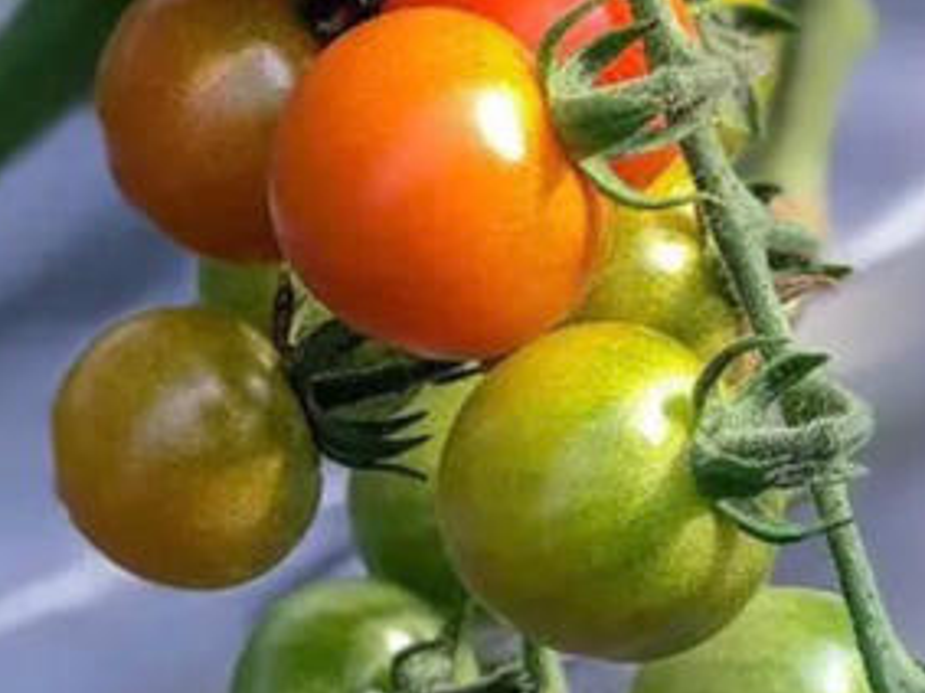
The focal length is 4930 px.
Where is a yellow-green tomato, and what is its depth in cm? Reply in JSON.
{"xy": [593, 498], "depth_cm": 35.6}
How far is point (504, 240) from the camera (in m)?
0.360
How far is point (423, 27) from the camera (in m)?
0.362
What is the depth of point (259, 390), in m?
0.399
